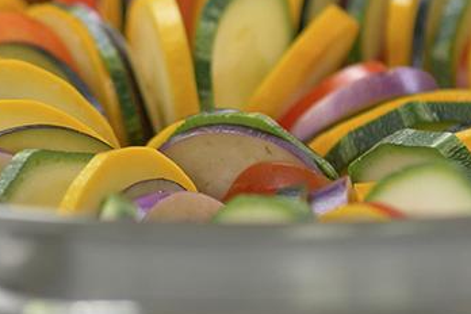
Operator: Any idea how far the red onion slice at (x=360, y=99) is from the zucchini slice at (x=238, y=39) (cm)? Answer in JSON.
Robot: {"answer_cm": 4.1}
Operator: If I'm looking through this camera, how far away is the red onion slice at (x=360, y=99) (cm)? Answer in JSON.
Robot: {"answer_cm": 58.4}
